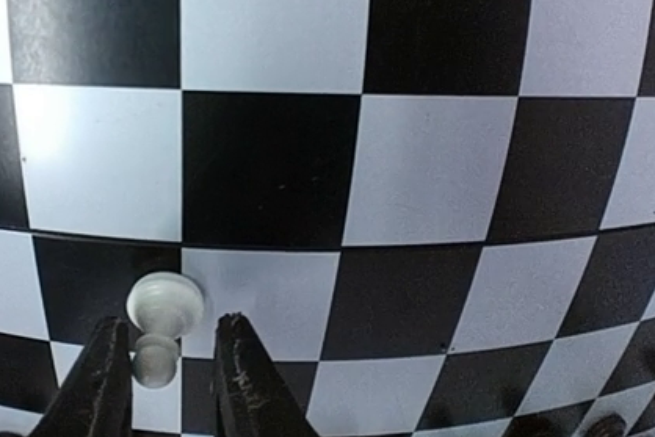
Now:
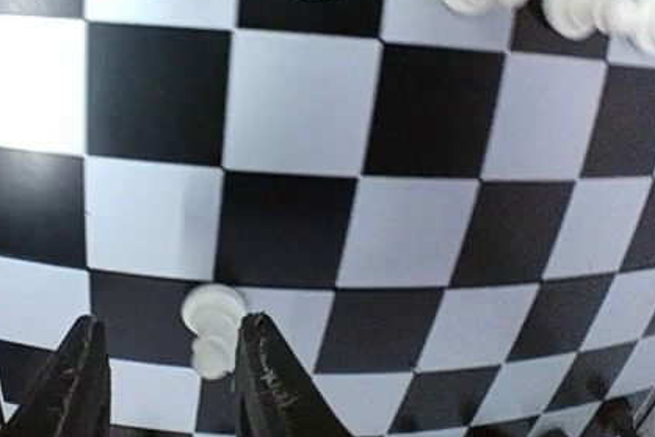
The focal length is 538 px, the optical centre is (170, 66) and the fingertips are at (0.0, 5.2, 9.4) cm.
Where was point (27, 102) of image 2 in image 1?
out of view
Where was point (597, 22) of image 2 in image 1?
out of view
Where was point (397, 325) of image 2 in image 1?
[422, 294]
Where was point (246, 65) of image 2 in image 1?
out of view
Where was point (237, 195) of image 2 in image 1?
[203, 125]
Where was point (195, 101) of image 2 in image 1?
[139, 2]
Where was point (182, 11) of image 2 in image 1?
out of view
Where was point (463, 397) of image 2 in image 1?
[505, 382]
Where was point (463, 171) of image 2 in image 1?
[493, 86]
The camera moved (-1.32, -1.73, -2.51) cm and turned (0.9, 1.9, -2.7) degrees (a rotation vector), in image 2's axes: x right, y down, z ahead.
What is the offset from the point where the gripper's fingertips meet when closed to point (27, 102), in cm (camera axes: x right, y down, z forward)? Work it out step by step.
Same point in image 1: out of view, so can't triangulate
Depth ≈ 12.0 cm
Right of the camera = (x − centre x) × depth ÷ focal length = (27 − 170) × 12.0 ÷ 538 = -3.2 cm
Down from the camera = (y − centre y) × depth ÷ focal length = (102 − 66) × 12.0 ÷ 538 = 0.8 cm
Offset = (right, down, depth) − fingertips = (-3.2, 0.8, 12.0) − (0.0, 5.2, 9.4) = (-3.2, -4.4, 2.6) cm
Between the fingers? no
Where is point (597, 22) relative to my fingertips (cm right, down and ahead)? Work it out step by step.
Same point in image 1: out of view, so can't triangulate
Depth ≈ 8.5 cm
Right of the camera ≈ 8.7 cm
Down from the camera ≈ -0.9 cm
Offset = (right, down, depth) − fingertips = (8.7, -0.9, 8.5) − (0.0, 5.2, 9.4) = (8.7, -6.1, -0.9) cm
Between the fingers? no
